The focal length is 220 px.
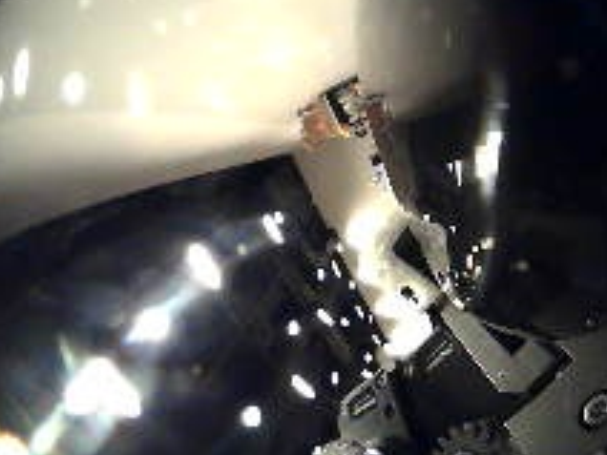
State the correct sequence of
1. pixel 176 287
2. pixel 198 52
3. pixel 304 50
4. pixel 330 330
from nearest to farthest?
pixel 198 52 → pixel 304 50 → pixel 176 287 → pixel 330 330

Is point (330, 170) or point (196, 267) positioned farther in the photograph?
point (330, 170)

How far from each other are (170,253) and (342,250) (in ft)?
14.90

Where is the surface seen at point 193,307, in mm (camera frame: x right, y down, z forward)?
(-1502, 1116, 2811)

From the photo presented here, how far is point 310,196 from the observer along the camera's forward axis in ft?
20.30

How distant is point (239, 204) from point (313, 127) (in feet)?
7.88

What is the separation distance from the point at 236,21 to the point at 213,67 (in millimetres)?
352

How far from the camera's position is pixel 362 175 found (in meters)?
5.12

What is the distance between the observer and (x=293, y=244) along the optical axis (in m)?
4.94

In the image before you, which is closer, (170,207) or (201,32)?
(201,32)

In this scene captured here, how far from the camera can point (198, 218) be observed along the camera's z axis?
3356mm

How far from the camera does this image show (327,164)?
554.9 centimetres

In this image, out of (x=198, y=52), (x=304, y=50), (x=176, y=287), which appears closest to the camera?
(x=198, y=52)

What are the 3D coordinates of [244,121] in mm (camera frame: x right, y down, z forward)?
(-638, -1048, 2036)

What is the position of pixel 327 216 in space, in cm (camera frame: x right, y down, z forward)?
(67.9, -31.1, 611.8)

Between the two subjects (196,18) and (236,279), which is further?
(236,279)

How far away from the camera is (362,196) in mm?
5325

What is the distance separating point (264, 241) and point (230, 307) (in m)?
1.48

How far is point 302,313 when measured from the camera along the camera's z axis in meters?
4.40

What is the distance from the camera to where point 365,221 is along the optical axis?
5520 mm

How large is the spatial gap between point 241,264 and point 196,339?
143.1cm

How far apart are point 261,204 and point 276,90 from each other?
3.12 meters

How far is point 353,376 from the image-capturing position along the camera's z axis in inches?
188.51
